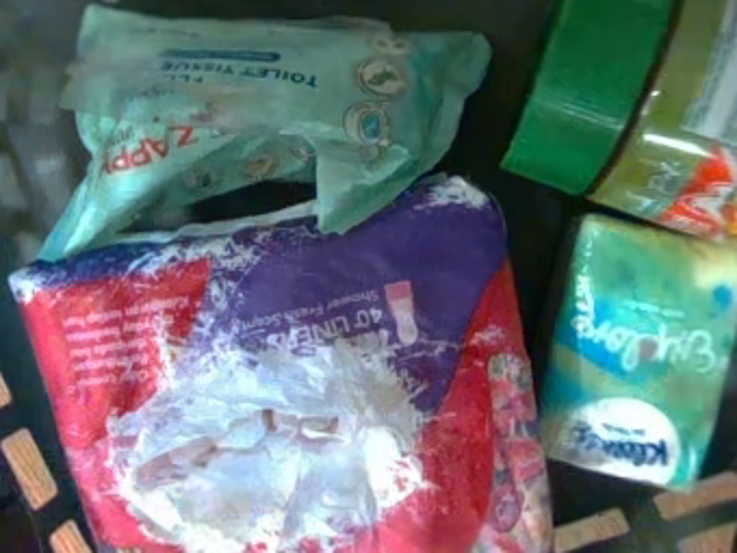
In camera coordinates, pixel (477, 217) has a depth of 176mm.
From the viewpoint of this photo, pixel (673, 376) is 193mm away.
In this image, the depth of pixel (660, 352) is roughly 192mm.
The distance of pixel (660, 352) from pixel (673, 376) is about 8mm.
